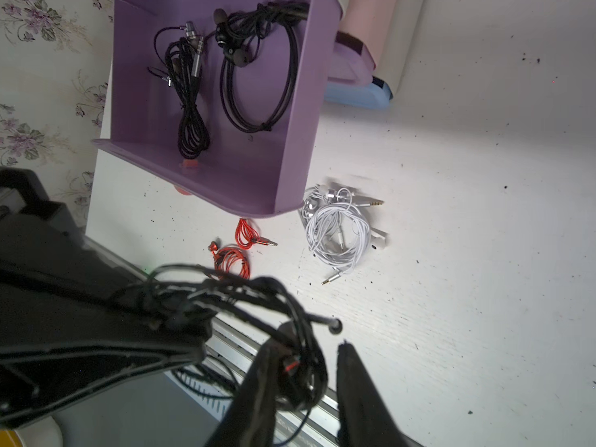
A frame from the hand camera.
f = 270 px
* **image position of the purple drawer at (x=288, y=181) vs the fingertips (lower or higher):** higher
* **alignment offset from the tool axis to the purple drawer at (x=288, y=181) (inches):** left by 0.3, then up by 1.0
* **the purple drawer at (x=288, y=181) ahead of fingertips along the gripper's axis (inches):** 3.6
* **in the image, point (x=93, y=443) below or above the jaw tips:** below
